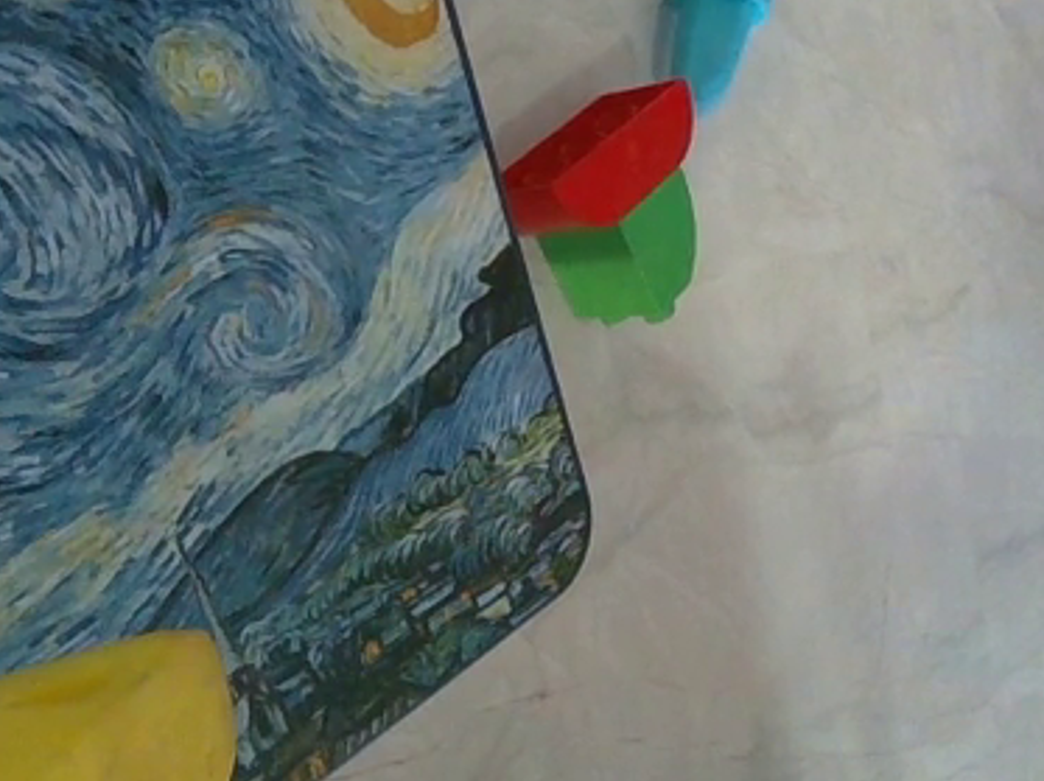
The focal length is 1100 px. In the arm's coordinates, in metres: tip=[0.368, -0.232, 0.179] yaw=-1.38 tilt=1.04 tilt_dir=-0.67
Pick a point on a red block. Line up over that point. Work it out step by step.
Red block: pixel (603, 160)
Going straight down, the gripper lands at: (162, 604)
Gap right in the picture ≈ 0.129 m
Gap up in the picture ≈ 0.089 m
Picture right, in the arm's axes = (cos(yaw), sin(yaw)) = (cos(-1.38), sin(-1.38)) = (0.190, -0.982)
Picture up, in the arm's axes = (-sin(yaw), cos(yaw)) = (0.982, 0.190)
Move = gap right × picture right + gap up × picture up = 0.129 × (0.190, -0.982) + 0.089 × (0.982, 0.190) = (0.112, -0.110) m
New position = tip + move = (0.368, -0.232) + (0.112, -0.110) = (0.480, -0.342) m
Distance to move = √(0.112² + (-0.110)²) = 0.157 m
Lined up to begin with (within 0.02 m)? 0.157 ≥ 0.02, so no
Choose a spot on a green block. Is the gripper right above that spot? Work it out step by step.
Green block: pixel (628, 270)
Going straight down, the gripper lands at: (162, 604)
Gap right in the picture ≈ 0.145 m
Gap up in the picture ≈ 0.064 m
Picture right, in the arm's axes = (cos(yaw), sin(yaw)) = (cos(-1.38), sin(-1.38)) = (0.190, -0.982)
Picture up, in the arm's axes = (-sin(yaw), cos(yaw)) = (0.982, 0.190)
Move = gap right × picture right + gap up × picture up = 0.145 × (0.190, -0.982) + 0.064 × (0.982, 0.190) = (0.090, -0.130) m
New position = tip + move = (0.368, -0.232) + (0.090, -0.130) = (0.458, -0.362) m
Distance to move = √(0.090² + (-0.130)²) = 0.158 m
Lined up (within 0.02 m)? 0.158 ≥ 0.02, so no
